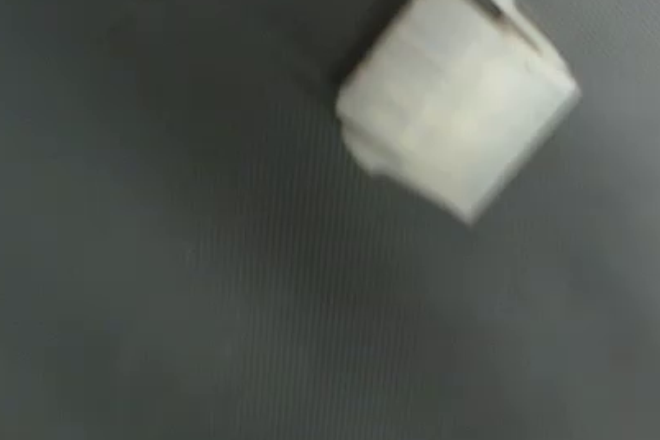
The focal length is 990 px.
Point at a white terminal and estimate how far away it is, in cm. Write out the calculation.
Location: (455, 94)
Edges: (373, 23), (528, 157)
Size in the image = √((528 − 373)² + (157 − 23)²) = 205 px
Physical size ≈ 2.9 cm
Distance = focal length × physical size ÷ size in the image = 990 × 2.9 ÷ 205 = 14.0 cm
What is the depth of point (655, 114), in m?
0.148
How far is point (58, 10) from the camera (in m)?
0.140
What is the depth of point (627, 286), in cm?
15.7
